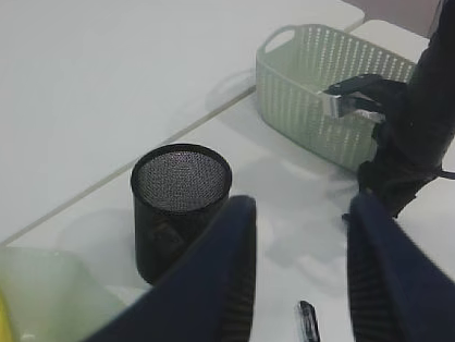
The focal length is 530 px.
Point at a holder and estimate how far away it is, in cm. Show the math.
Position in the image: (180, 203)
Endpoints: (135, 240), (208, 148)
Size in the image = sqrt((208 - 135)^2 + (240 - 148)^2) = 117 px
Physical size ≈ 10.0 cm
Depth = focal length * physical size / size in the image = 530 * 10.0 / 117 = 45.3 cm
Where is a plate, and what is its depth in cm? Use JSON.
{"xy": [64, 319], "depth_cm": 42.1}
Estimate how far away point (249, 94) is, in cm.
74.8
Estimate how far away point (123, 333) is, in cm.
6.9
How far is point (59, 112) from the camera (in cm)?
65.2
